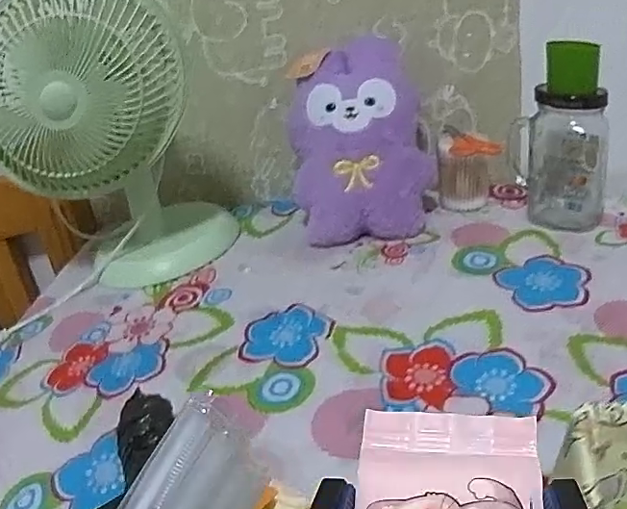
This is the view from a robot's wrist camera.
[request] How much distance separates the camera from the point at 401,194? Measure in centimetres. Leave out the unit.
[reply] 57.2
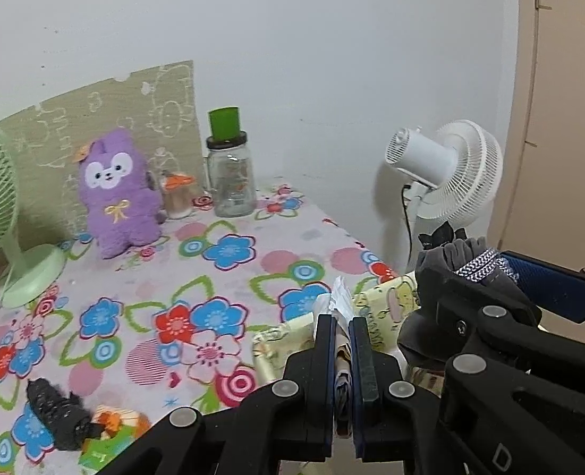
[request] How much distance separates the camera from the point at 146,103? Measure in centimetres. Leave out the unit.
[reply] 54.4
